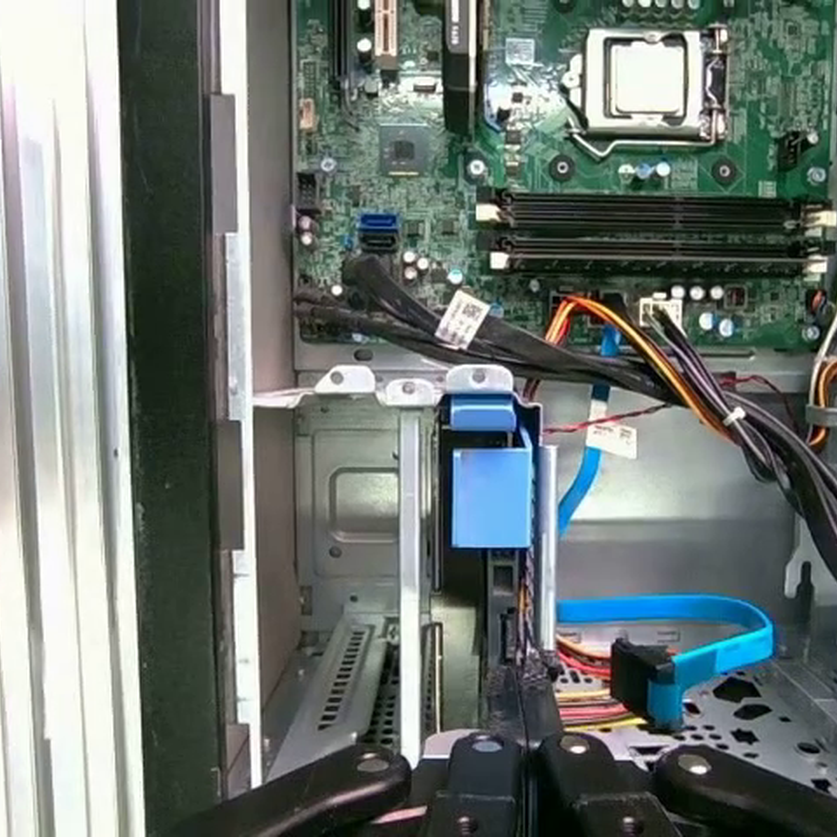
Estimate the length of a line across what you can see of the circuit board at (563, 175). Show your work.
True span: about 23.7 cm
Opposite edges: (299, 175), (827, 175)
Span in pixels = 827 - 299 = 528 px
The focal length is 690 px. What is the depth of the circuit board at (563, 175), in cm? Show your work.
Distance from the camera = focal length * true span / span in pixels = 690 * 23.7 / 528 = 31.0 cm
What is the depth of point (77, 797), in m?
0.35
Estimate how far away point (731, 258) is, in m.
0.29
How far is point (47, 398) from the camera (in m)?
0.33
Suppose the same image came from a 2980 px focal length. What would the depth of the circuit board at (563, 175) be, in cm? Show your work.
Distance from the camera = focal length * true span / span in pixels = 2980 * 23.7 / 528 = 133.8 cm
